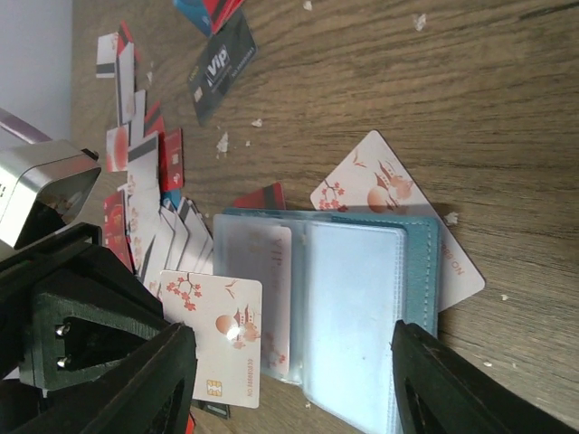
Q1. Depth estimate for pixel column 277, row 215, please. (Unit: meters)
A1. 0.210

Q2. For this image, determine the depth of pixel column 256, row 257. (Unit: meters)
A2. 0.210

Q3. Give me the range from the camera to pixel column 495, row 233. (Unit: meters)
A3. 0.133

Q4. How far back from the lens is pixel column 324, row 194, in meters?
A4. 0.194

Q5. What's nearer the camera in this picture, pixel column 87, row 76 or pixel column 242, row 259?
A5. pixel column 242, row 259

